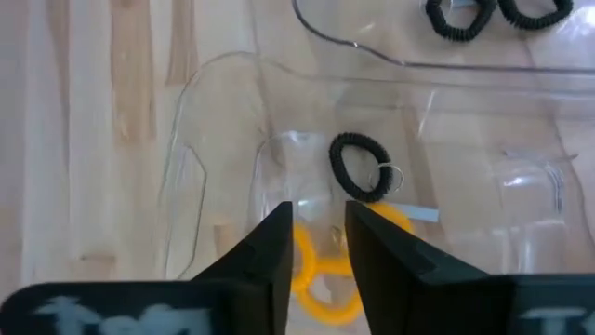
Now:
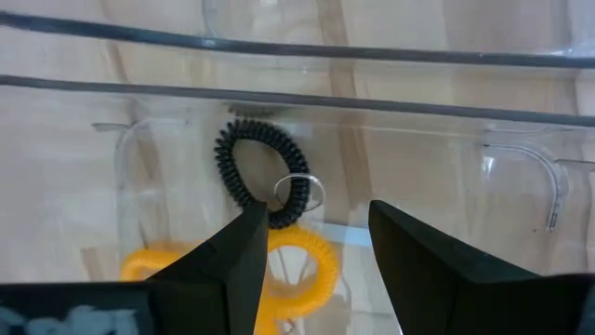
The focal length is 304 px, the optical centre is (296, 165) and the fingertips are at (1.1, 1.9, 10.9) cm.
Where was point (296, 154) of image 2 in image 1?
[383, 153]
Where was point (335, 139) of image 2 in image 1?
[409, 145]
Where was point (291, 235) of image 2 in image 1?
[380, 208]
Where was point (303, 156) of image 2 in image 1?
[388, 155]
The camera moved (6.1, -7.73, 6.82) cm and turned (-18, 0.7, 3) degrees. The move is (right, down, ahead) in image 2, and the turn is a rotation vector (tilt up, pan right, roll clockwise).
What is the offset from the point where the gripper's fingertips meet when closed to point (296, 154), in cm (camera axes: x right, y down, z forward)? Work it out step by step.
In image 1: (383, 153)
Lens distortion: small
With the camera's turn undone = (383, 153) rotated by (18, -0.7, -3) degrees = (381, 48)
Parallax in y = 48 - 154 = -106 px
Pixels from centre = 48 - 165 = -117 px
Depth = (focal length * move down - pixels from centre * move ahead) / parallax = (304 * (-7.73) - (-117) * 6.82) / (-106) = (-2349.92 - (-797.94)) / (-106) = -1551.98 / (-106) = 14.6 cm
Right of the camera = (x - centre x) * depth / focal length = (296 - 296) * 14.6 / 304 = 0.0 cm
Down from the camera = (y - centre y) * depth / focal length = (154 - 165) * 14.6 / 304 = -0.5 cm
From the fingertips = (right, down, depth) - fingertips = (0.0, -0.5, 14.6) - (1.1, 1.9, 10.9) = (-1.1, -2.4, 3.7) cm
Is that point where the fingertips would close? no
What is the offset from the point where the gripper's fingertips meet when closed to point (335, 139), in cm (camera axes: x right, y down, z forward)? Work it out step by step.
In image 1: (409, 145)
Lens distortion: small
With the camera's turn undone = (409, 145) rotated by (18, -0.7, -3) degrees = (409, 38)
Parallax in y = 38 - 139 = -101 px
Pixels from centre = 38 - 165 = -127 px
Depth = (focal length * move down - pixels from centre * move ahead) / parallax = (304 * (-7.73) - (-127) * 6.82) / (-101) = (-2349.92 - (-866.14)) / (-101) = -1483.78 / (-101) = 14.7 cm
Right of the camera = (x - centre x) * depth / focal length = (335 - 296) * 14.7 / 304 = 1.9 cm
Down from the camera = (y - centre y) * depth / focal length = (139 - 165) * 14.7 / 304 = -1.3 cm
From the fingertips = (right, down, depth) - fingertips = (1.9, -1.3, 14.7) - (1.1, 1.9, 10.9) = (0.8, -3.2, 3.8) cm
Is that point where the fingertips would close? no
